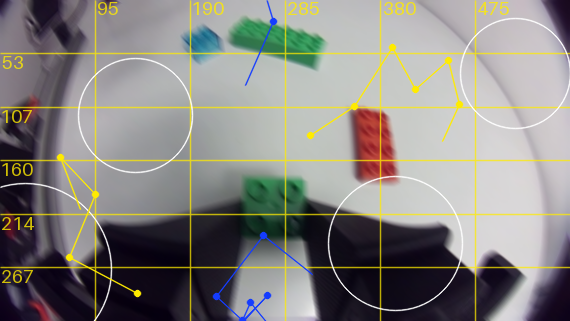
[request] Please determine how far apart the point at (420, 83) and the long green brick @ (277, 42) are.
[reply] 185 mm
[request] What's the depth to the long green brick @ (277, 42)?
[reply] 177 mm
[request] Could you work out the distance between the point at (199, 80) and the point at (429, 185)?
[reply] 237 mm
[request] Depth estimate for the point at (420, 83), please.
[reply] 201 mm
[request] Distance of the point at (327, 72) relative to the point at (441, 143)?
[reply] 146 mm
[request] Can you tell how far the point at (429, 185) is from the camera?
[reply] 146 mm
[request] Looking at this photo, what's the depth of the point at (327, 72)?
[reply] 189 mm
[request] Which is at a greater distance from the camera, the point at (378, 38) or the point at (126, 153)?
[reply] The point at (378, 38)
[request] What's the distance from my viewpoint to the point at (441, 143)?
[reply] 166 mm
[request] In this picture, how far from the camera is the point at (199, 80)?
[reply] 176 mm
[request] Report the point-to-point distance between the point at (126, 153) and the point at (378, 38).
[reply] 331 mm
